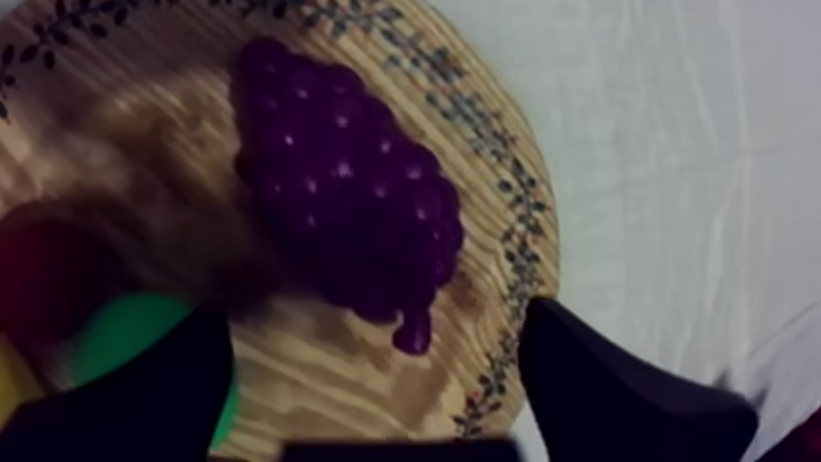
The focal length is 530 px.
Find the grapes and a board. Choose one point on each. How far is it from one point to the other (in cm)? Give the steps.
Grapes: pixel (350, 196), depth ≈ 18.3 cm
Board: pixel (84, 99), depth ≈ 19.2 cm
Gap across the image ≈ 11.8 cm
Depth gap = 19.2 - 18.3 = 0.9 cm
Distance = √(gap across the image² + depth gap²) = √(11.8² + 0.9²) = 11.8 cm
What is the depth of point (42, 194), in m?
0.196
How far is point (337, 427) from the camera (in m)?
0.250
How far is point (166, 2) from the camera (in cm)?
19.1
